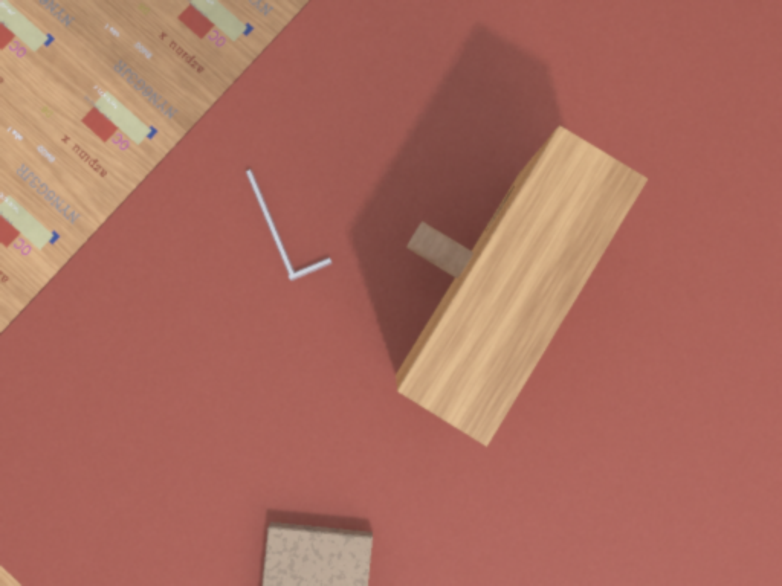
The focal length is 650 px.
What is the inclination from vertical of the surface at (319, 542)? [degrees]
90
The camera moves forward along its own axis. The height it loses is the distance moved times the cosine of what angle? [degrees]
3
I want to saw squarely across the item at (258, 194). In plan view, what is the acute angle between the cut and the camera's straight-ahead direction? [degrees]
67
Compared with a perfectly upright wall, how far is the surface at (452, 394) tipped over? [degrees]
90
